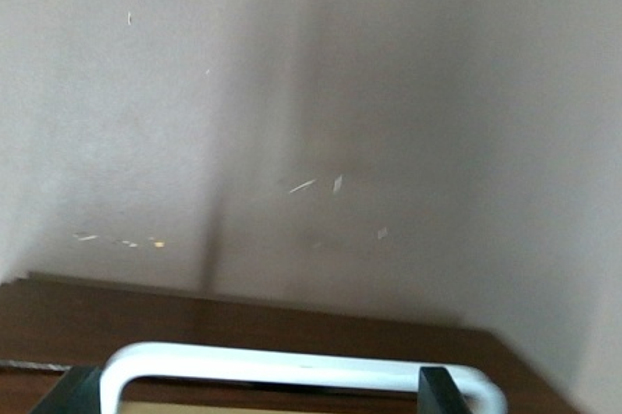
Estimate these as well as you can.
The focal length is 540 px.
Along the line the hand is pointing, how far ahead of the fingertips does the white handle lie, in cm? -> About 4.1 cm, forward only.
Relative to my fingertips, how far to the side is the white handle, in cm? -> It's 4.7 cm to the left.
